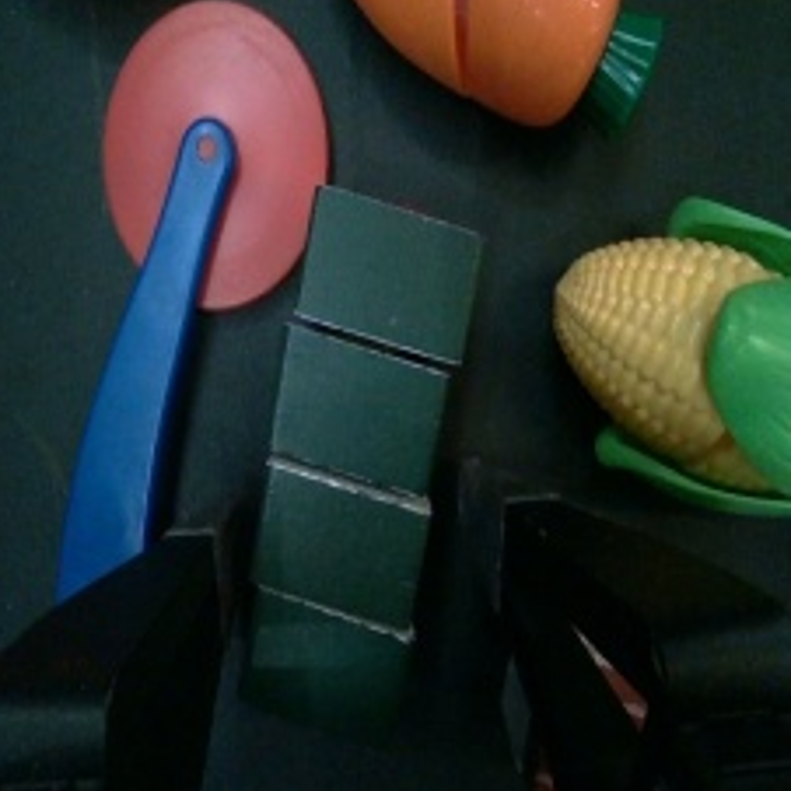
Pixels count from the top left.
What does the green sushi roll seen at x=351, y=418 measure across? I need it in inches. Roughly 1.3 inches
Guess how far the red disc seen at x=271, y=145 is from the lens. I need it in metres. Roughly 0.136 metres
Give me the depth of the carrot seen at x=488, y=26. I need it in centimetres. Roughly 11.5 centimetres
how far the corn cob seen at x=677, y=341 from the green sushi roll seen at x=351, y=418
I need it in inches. Roughly 2.6 inches
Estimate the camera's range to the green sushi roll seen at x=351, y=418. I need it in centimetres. Roughly 11.6 centimetres
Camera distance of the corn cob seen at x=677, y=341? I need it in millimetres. Roughly 110 millimetres
